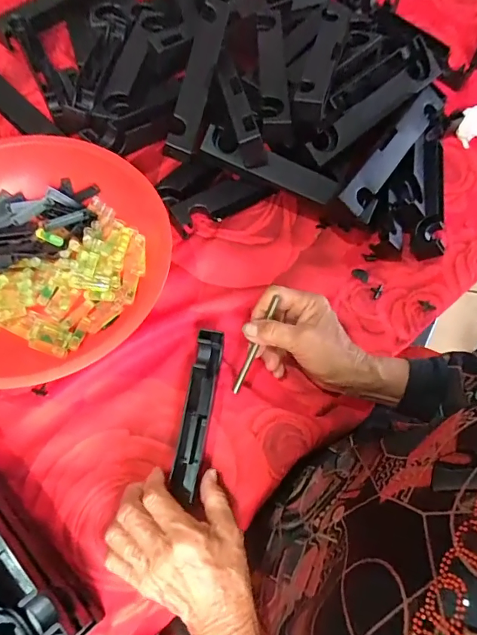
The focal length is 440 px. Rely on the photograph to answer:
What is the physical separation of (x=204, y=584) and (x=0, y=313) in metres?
0.31

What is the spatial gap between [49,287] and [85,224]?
72 millimetres

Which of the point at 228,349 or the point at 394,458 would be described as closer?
the point at 394,458

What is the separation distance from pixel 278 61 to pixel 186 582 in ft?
1.84

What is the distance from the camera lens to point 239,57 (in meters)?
0.54

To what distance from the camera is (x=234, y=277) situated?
18.30 inches

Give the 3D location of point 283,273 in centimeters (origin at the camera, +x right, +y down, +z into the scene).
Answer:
(4.9, -4.6, 47.5)

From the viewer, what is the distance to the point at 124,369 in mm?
413

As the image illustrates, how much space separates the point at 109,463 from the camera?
375 mm

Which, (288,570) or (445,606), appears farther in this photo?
(288,570)

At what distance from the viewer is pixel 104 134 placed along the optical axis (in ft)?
1.56

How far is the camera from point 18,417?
1.273 feet

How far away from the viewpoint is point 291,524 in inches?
14.20

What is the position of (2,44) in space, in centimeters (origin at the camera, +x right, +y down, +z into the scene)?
(-29.7, -34.2, 58.3)

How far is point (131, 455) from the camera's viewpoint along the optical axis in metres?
0.38

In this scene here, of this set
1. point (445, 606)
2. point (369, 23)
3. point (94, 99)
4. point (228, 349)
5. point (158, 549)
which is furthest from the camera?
point (369, 23)

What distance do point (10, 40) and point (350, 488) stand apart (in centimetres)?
64.9

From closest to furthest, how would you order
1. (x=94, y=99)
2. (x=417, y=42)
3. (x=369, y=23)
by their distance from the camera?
(x=94, y=99) < (x=417, y=42) < (x=369, y=23)

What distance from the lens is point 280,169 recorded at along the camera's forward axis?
0.49m

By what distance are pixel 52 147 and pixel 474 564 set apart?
46.6cm

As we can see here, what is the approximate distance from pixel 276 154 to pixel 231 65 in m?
0.13

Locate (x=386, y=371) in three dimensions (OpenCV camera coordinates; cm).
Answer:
(13.0, 4.8, 37.9)

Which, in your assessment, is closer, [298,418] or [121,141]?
[298,418]
